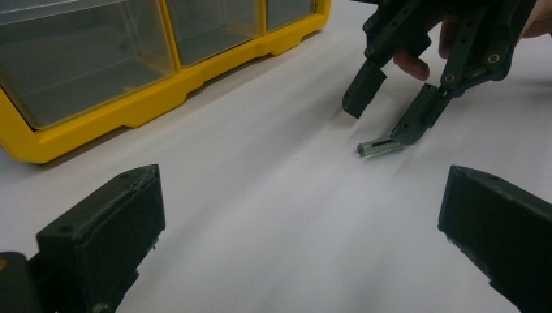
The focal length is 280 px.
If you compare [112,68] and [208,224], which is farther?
[112,68]

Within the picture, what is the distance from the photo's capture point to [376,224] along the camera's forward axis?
0.558ft

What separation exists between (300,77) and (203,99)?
10.7 cm

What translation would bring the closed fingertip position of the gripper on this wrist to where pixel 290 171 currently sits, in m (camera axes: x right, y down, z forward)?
(0.001, 0.003, 0.090)

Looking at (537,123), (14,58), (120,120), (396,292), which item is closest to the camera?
(396,292)

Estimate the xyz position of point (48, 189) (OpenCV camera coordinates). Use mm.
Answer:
(-154, 22, 190)

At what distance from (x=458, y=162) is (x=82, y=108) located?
0.284 meters

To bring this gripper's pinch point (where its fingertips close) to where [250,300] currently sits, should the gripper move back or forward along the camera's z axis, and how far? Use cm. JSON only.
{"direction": "forward", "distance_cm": 2.5}

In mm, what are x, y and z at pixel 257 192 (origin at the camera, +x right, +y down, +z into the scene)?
(-13, 24, 189)

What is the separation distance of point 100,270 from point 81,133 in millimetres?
182

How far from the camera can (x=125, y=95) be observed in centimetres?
23.0

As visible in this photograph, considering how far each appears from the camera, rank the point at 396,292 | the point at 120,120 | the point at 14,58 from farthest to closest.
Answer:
1. the point at 120,120
2. the point at 14,58
3. the point at 396,292

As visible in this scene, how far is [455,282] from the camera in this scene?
0.145 m

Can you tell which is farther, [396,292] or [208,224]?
[208,224]

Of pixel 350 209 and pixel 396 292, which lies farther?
pixel 350 209

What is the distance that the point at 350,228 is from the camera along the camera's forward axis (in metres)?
0.168

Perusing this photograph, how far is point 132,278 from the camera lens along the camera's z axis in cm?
7.5

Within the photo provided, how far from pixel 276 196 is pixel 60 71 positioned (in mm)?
167

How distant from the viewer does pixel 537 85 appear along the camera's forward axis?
30.0 cm

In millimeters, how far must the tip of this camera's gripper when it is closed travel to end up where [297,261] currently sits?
63

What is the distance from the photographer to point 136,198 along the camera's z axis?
7.7 centimetres

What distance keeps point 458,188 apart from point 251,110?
0.212 metres

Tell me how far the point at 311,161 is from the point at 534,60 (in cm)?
34.2

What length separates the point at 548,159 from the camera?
21.3cm

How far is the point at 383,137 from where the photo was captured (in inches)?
9.20

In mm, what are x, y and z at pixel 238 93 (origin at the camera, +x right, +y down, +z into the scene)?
(-37, -64, 284)

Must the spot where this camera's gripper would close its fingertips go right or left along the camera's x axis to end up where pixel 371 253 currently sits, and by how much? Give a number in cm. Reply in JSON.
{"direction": "right", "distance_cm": 4.4}
